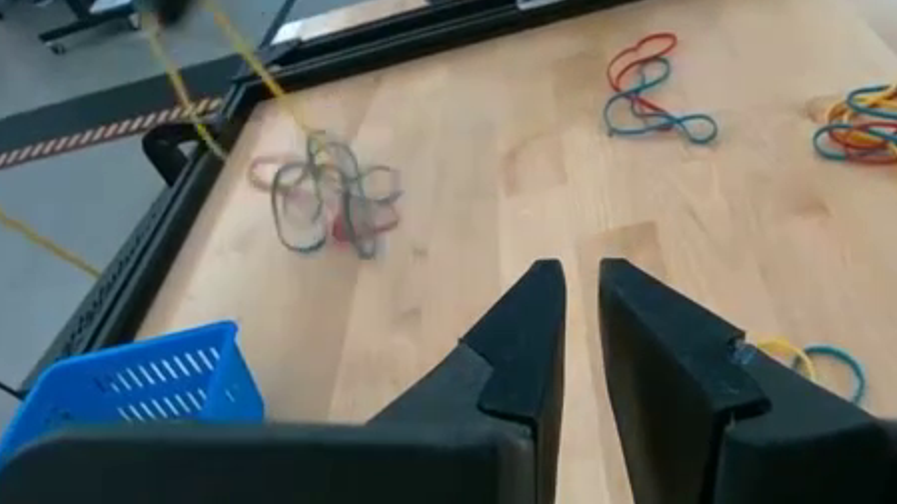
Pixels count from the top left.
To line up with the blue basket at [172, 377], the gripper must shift left.
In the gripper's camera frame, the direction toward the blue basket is down.
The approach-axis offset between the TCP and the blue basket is 184 mm.
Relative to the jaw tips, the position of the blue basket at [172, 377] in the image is lower.
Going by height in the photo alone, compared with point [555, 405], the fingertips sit higher.
